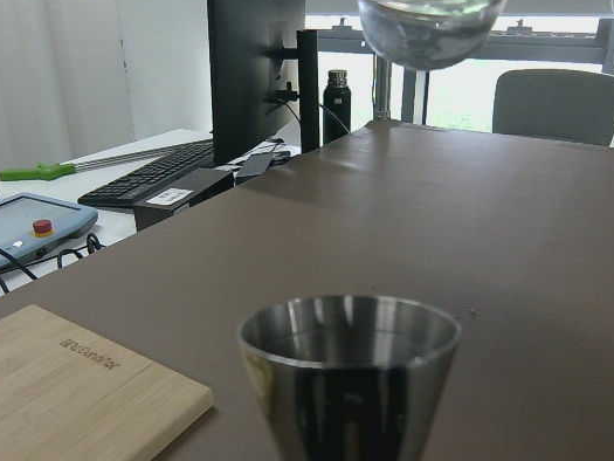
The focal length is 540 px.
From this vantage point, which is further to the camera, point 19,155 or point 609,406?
point 19,155

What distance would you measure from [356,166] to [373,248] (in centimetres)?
35.1

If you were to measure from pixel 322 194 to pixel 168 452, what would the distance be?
546mm

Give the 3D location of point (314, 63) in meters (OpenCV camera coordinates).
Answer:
(0.014, -0.327, 1.065)

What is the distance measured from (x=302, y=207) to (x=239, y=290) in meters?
0.256

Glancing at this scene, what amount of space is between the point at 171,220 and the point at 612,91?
1717 millimetres

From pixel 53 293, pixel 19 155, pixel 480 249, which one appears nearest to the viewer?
pixel 53 293

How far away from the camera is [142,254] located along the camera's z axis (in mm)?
677

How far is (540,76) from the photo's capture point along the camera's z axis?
6.511ft

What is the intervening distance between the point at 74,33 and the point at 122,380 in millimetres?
2206

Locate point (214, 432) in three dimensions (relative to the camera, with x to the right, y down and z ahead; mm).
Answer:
(-69, 151, 405)

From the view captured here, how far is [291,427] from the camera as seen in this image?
0.109 m

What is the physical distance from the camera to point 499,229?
29.27 inches

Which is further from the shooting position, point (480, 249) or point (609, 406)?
point (480, 249)

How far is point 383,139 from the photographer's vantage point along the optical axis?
1.195m

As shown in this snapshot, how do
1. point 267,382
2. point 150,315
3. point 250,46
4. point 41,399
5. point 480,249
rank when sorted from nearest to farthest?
point 267,382 < point 41,399 < point 150,315 < point 480,249 < point 250,46

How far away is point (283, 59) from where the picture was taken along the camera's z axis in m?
1.123

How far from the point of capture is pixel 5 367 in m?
0.447

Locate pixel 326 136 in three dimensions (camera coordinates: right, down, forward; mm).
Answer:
(47, -224, 1290)

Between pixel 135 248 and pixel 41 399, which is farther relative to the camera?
pixel 135 248

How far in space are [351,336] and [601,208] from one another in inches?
31.33

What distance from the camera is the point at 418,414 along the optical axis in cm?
10.7

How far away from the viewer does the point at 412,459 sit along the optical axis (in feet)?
0.369
